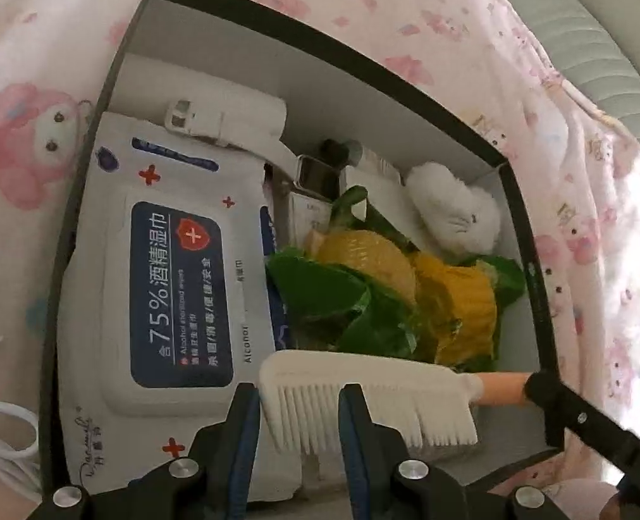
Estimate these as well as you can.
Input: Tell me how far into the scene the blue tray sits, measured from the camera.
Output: I can't find the blue tray in this picture.
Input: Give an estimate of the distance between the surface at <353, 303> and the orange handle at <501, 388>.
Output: It comes to 3.8 inches.
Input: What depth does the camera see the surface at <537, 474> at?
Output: It's 11.3 inches away.
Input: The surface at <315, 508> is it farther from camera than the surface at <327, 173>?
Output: No.
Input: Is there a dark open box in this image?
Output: Yes.
